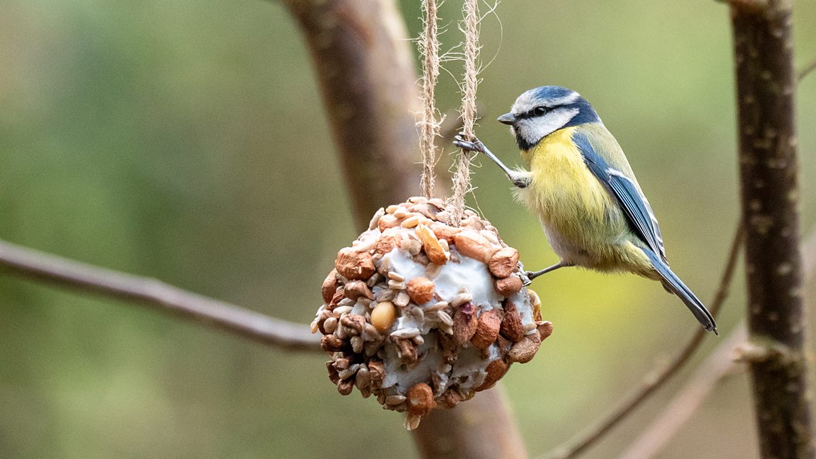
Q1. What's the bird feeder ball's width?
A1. 7 centimetres

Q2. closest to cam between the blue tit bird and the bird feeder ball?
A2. the bird feeder ball

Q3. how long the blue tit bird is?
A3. 12 centimetres

